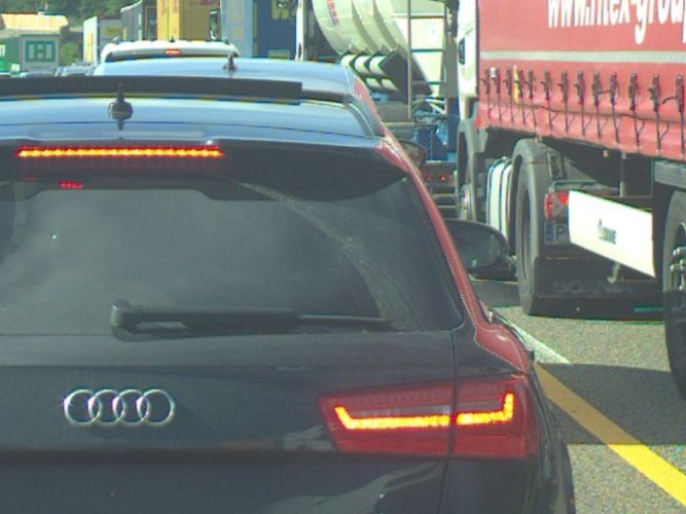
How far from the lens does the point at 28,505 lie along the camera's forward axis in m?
6.52

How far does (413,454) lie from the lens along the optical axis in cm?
653

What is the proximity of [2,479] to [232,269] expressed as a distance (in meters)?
0.57

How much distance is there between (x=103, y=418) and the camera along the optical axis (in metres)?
6.45

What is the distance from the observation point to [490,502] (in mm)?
6504

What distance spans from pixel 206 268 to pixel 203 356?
0.52 feet

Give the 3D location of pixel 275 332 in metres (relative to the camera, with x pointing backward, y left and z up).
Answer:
(-7.07, 0.14, -0.15)

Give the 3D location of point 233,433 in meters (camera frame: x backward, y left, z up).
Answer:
(-6.52, 0.20, -0.32)

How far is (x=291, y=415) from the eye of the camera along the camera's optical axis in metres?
6.43

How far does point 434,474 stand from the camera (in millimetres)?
6498

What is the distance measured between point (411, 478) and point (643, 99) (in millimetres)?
10933

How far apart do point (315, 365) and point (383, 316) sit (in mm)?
340

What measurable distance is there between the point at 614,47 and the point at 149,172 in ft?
39.1

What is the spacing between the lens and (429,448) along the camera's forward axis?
6.47m

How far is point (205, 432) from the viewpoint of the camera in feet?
21.1

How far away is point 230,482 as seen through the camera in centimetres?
643

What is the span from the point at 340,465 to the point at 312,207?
52cm

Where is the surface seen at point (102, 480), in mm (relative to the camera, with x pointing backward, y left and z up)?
(-6383, 435, -402)
